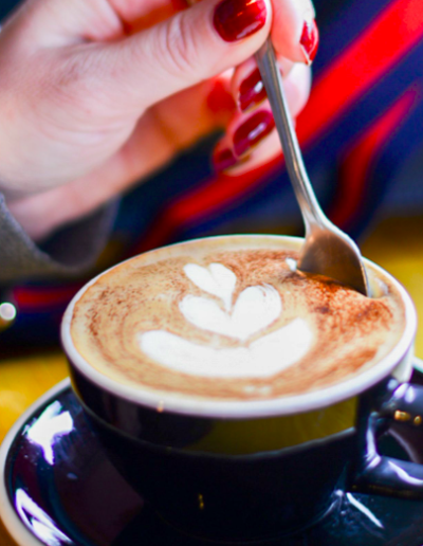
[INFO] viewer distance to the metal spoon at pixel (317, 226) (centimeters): 24
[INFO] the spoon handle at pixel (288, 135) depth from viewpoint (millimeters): 251
